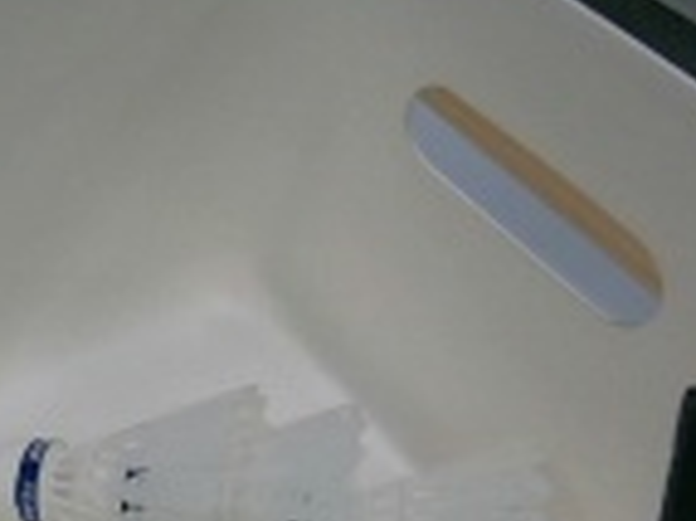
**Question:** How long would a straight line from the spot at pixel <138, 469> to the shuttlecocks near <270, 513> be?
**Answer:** 37 millimetres

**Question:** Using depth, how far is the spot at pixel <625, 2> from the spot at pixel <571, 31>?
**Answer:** 1399 millimetres

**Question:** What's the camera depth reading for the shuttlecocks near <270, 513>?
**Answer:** 271 millimetres

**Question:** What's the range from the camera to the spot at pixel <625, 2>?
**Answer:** 1584 millimetres

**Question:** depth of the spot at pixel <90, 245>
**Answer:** 314 millimetres

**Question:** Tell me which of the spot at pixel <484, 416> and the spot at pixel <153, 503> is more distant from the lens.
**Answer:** the spot at pixel <484, 416>

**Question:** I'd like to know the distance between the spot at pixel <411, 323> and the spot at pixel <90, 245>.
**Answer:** 98 millimetres

